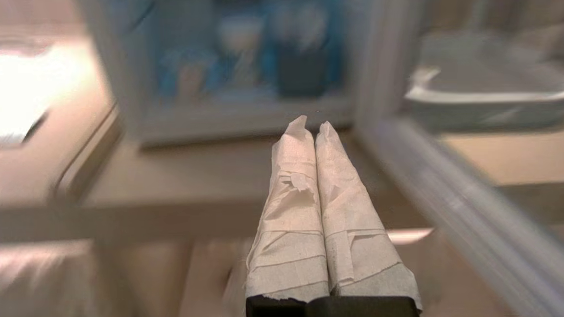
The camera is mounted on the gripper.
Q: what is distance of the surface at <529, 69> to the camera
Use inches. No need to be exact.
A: 25 in
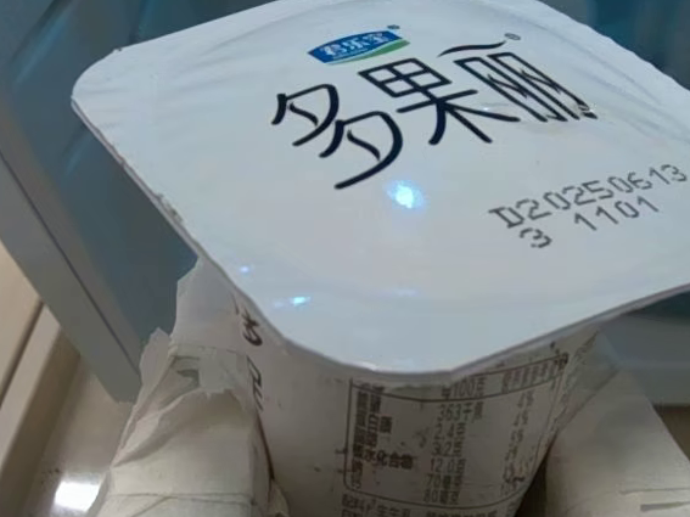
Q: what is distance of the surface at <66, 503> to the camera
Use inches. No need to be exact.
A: 15 in
